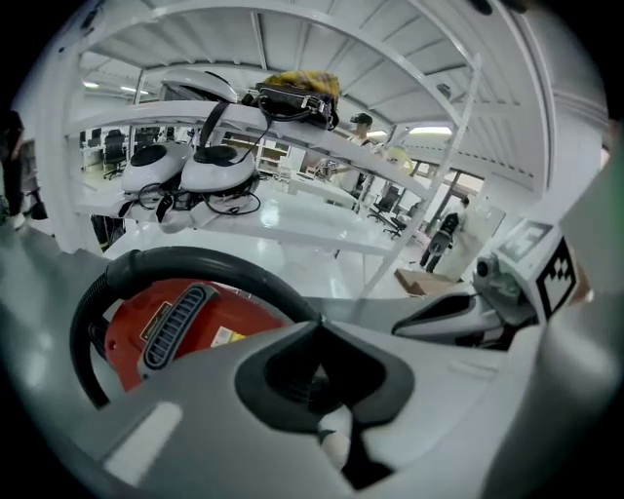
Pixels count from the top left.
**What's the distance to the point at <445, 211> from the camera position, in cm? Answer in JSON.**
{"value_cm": 318.4}

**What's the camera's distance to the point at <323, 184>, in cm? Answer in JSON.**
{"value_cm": 133.8}

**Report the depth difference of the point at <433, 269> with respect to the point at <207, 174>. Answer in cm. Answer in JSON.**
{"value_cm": 210.2}

